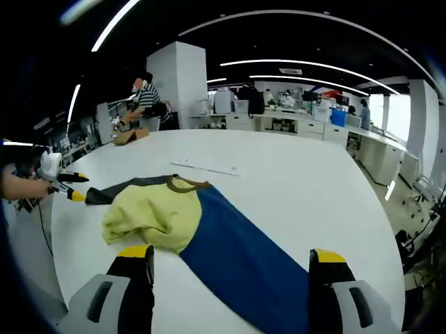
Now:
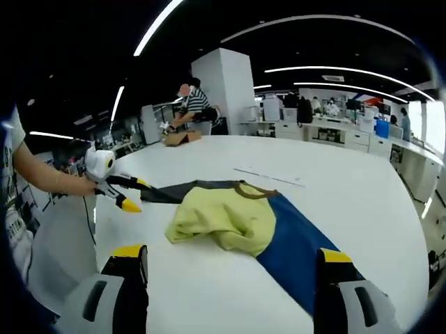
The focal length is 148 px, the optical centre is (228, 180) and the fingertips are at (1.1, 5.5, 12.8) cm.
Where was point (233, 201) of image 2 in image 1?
[159, 196]
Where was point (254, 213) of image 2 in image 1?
[178, 207]
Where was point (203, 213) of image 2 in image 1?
[126, 211]
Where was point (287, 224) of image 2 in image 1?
[214, 217]
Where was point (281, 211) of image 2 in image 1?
[210, 203]
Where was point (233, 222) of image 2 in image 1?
[157, 218]
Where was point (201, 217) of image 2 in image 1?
[125, 215]
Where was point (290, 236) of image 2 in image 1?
[216, 229]
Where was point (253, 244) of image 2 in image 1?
[175, 240]
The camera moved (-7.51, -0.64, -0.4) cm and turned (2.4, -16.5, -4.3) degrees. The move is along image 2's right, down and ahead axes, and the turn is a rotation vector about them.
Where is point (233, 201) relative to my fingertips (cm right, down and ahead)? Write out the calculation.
Match in image 1: (159, 196)
Lens distortion: too large to triangulate
Depth by eye ~ 33.9 cm
Right of the camera ~ 1.0 cm
Down from the camera ~ 4.9 cm
From the fingertips = (right, down, depth) - fingertips = (1.0, 4.9, 33.9) - (1.1, 5.5, 12.8) = (-0.1, -0.6, 21.1) cm
If I closed now, would that point be between the fingertips? no
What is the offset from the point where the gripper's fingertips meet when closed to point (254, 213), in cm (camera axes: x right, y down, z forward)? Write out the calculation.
Match in image 1: (178, 207)
Lens distortion: too large to triangulate
Depth by eye ~ 29.3 cm
Right of the camera ~ 5.3 cm
Down from the camera ~ 6.8 cm
From the fingertips = (right, down, depth) - fingertips = (5.3, 6.8, 29.3) - (1.1, 5.5, 12.8) = (4.2, 1.3, 16.5) cm
If I closed now, would that point be between the fingertips? no
